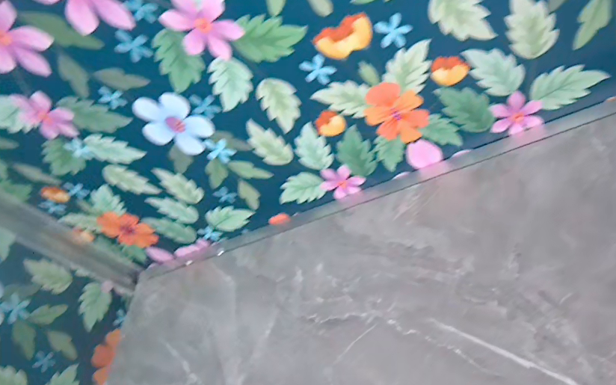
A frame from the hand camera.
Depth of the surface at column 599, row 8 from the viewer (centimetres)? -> 44.7
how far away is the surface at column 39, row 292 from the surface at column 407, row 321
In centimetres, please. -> 63.7
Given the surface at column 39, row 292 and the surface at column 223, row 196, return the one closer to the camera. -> surface at column 223, row 196
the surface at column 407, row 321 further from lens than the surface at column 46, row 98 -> no
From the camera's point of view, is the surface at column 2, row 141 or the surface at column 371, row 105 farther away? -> surface at column 2, row 141
